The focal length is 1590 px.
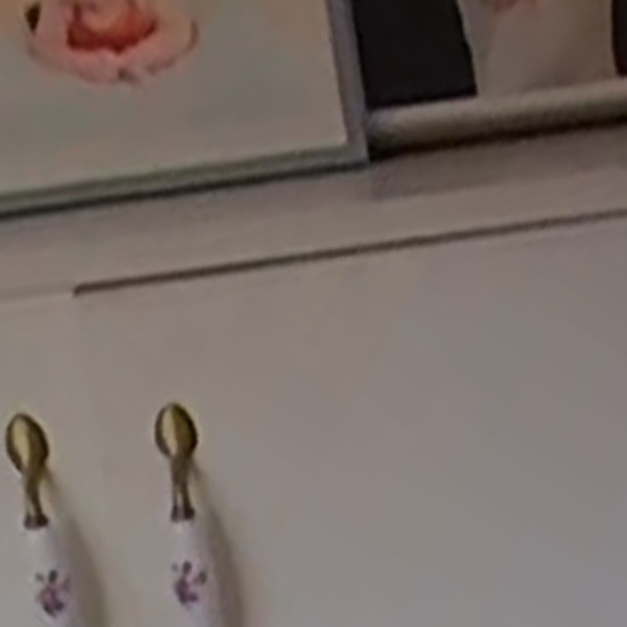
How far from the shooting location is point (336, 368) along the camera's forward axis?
0.703 meters

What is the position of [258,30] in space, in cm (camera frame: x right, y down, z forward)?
(-2.5, -13.3, 78.0)

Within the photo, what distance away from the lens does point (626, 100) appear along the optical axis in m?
0.793

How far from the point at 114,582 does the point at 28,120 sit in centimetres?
22.7

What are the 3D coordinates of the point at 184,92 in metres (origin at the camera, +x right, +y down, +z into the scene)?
(-0.061, -0.105, 0.789)

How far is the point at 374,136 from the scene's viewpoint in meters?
0.793

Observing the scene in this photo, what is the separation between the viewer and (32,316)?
2.230 ft

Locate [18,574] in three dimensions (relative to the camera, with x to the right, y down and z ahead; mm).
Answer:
(-127, 113, 691)

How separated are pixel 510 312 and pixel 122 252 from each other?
0.176 m

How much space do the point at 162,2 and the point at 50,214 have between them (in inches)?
4.64

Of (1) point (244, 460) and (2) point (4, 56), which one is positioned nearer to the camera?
(1) point (244, 460)

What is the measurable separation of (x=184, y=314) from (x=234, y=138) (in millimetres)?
149

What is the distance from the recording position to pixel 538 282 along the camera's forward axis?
2.353 feet

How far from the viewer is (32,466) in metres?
0.691

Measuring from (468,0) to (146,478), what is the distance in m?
0.293

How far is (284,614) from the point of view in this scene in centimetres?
73.7

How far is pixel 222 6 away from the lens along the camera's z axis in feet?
2.575

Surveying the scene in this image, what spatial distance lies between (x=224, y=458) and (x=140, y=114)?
0.615ft

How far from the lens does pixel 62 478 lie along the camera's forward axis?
27.44 inches

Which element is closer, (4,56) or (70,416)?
(70,416)

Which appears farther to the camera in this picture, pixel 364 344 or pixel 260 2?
pixel 260 2
